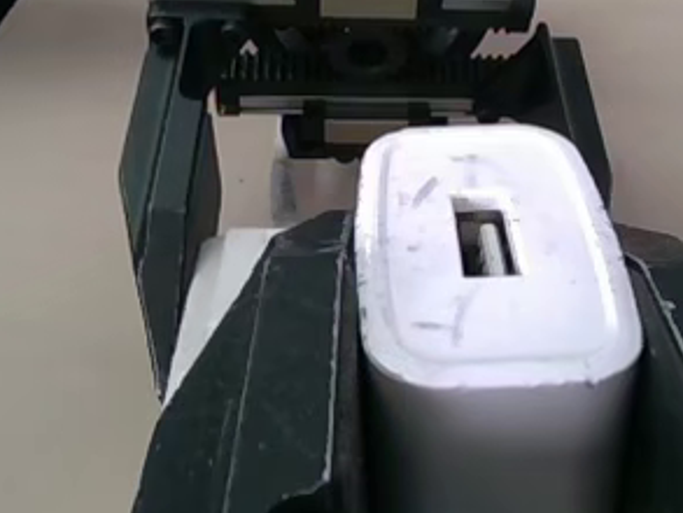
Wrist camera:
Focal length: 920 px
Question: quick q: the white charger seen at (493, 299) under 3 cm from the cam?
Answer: nope

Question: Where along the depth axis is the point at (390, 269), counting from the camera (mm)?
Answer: 77 mm

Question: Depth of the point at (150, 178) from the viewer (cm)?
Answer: 15 cm

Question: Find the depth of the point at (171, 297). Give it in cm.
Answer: 15 cm

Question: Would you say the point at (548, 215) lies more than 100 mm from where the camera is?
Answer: nope

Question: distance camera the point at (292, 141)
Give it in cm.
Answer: 20 cm

